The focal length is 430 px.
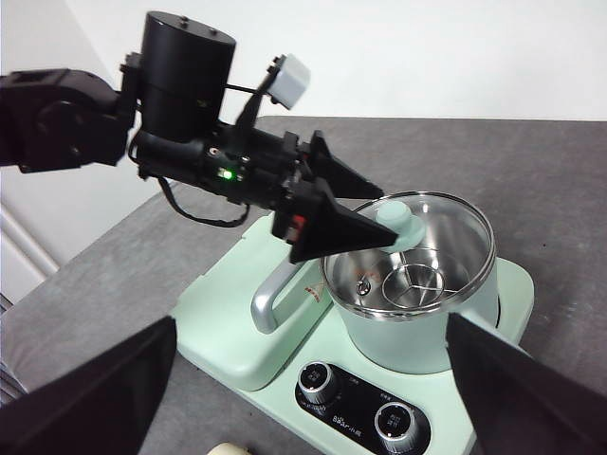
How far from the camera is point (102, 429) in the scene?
8.7 centimetres

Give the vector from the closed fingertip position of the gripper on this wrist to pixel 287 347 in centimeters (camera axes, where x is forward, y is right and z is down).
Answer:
(31.5, -2.5, 9.5)

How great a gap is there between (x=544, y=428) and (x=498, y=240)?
1.689 ft

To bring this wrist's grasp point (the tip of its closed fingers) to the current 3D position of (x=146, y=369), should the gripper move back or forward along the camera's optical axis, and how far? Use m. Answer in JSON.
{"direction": "back", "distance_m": 0.021}

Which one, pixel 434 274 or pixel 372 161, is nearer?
pixel 434 274

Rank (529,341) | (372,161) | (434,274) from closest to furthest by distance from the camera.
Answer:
1. (434,274)
2. (529,341)
3. (372,161)

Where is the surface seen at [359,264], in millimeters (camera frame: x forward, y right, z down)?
(425, 49, 39)

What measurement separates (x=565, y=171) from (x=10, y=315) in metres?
0.96

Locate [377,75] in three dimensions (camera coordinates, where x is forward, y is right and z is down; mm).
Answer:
(860, 134, -303)

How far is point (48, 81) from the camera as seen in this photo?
0.28m

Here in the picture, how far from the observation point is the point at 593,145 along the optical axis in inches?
24.82

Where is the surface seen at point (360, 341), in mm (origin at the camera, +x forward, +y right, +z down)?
(404, 47, 109)

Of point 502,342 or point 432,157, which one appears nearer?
point 502,342

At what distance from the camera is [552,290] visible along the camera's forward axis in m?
0.47

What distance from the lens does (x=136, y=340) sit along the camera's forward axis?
0.341 feet

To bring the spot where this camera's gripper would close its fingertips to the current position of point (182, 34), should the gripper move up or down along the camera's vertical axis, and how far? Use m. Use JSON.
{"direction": "up", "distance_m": 0.148}

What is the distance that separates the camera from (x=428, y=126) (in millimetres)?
828

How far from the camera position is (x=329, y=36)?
86.9 centimetres

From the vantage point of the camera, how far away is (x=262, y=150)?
32.0 cm

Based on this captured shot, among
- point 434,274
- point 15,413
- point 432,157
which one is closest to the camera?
point 15,413

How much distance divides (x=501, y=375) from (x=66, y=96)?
0.30m

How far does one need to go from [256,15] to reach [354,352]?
0.80m

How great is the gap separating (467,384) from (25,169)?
1.043ft

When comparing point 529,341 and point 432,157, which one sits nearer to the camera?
point 529,341

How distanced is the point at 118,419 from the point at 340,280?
0.32 meters

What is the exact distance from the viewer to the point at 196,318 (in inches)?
19.30

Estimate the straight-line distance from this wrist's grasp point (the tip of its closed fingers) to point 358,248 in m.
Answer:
0.22
